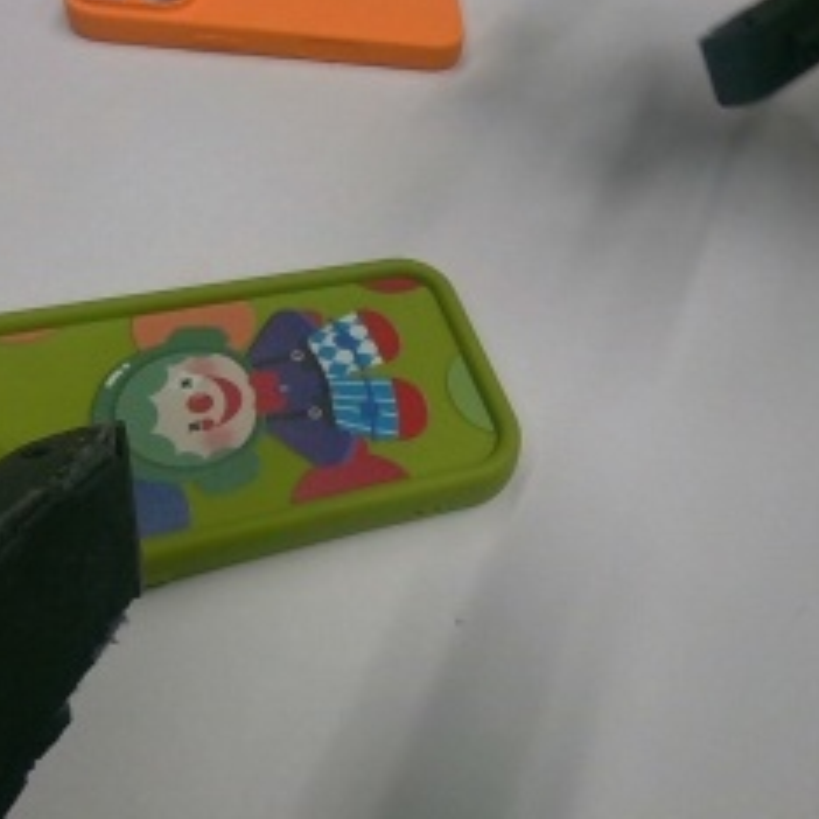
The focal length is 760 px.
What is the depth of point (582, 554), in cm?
18.4
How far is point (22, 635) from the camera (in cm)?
6.5
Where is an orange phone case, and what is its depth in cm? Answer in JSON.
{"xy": [355, 22], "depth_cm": 30.0}
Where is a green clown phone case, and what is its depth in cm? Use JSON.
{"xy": [299, 390], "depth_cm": 18.7}
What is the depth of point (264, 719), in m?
0.151
